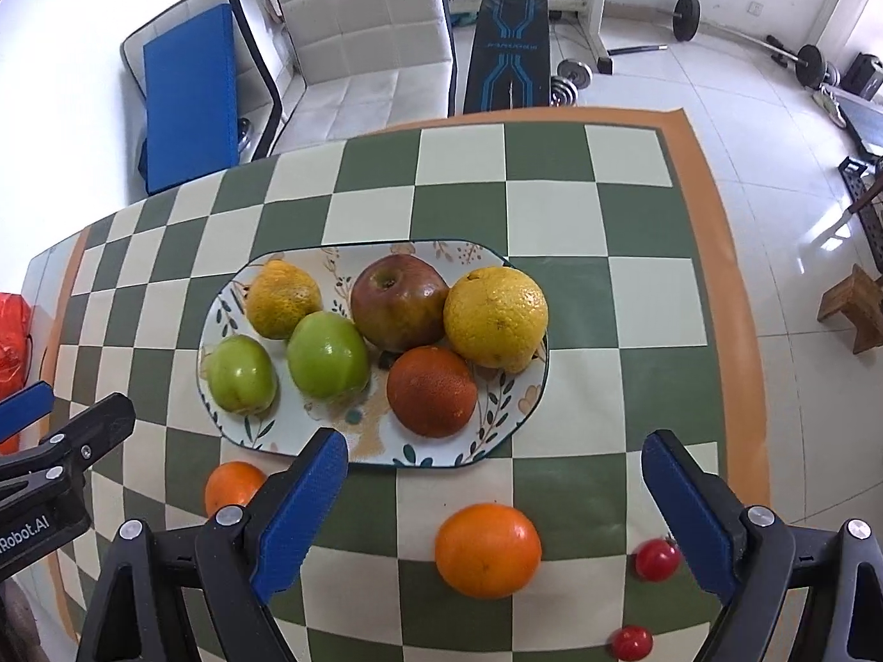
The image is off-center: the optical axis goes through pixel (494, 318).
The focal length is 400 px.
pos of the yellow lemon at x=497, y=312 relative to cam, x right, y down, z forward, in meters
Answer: (0.003, -0.006, 0.210)
